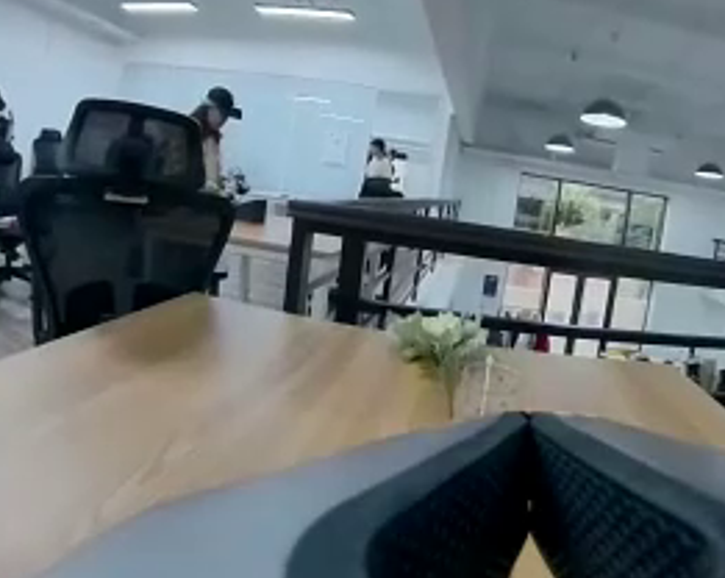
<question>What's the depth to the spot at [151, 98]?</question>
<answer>5.68 m</answer>
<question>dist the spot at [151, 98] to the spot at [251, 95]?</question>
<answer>1.53 m</answer>
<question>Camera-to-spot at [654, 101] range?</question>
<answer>4.84 m</answer>
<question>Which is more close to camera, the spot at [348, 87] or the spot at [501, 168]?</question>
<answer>the spot at [348, 87]</answer>
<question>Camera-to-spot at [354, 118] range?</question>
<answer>5.28 m</answer>
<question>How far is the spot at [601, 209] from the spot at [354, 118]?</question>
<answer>4.12 m</answer>
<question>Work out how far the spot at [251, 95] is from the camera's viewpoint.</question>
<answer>5.42 m</answer>
